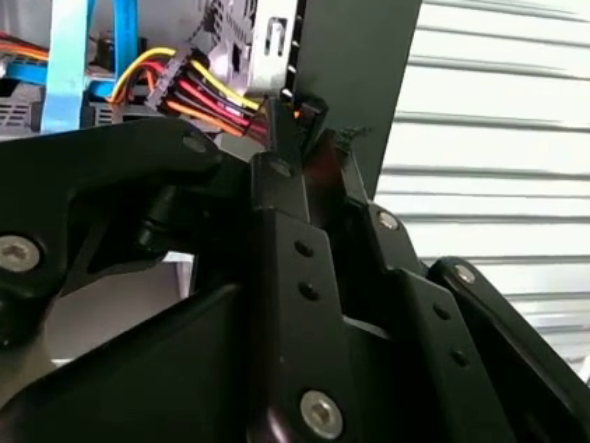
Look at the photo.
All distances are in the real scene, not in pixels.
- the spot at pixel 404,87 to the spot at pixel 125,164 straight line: 30.4 cm
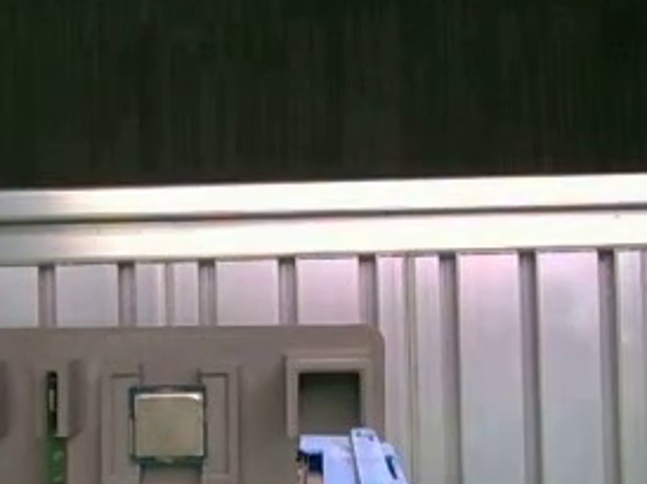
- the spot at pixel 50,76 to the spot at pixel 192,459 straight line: 95.3 cm
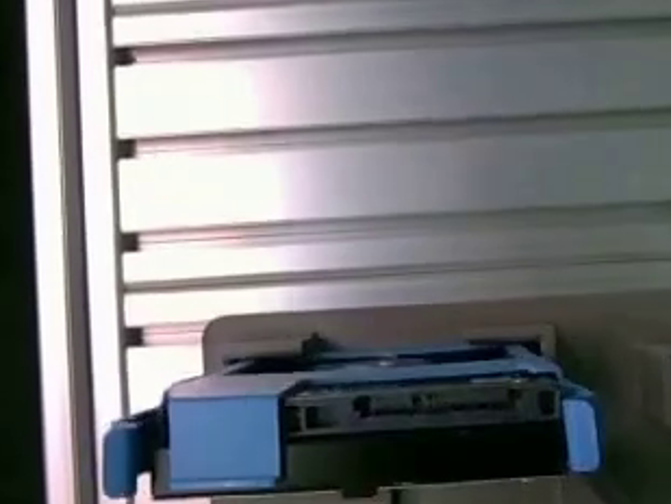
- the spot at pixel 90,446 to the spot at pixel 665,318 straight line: 24.8 cm
